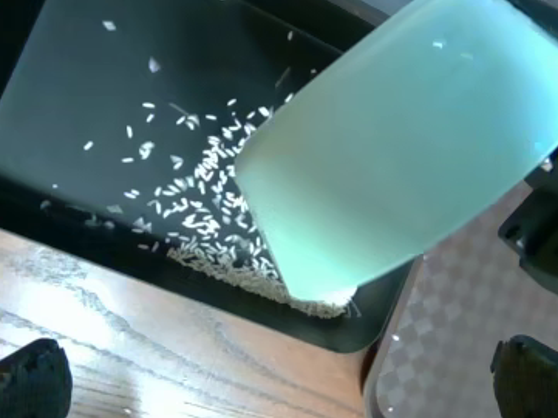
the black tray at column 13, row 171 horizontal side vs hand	left
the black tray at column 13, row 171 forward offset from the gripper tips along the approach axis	19.8 cm
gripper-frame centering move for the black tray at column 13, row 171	15.7 cm to the left, then 4.9 cm down
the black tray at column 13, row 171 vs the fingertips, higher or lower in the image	higher
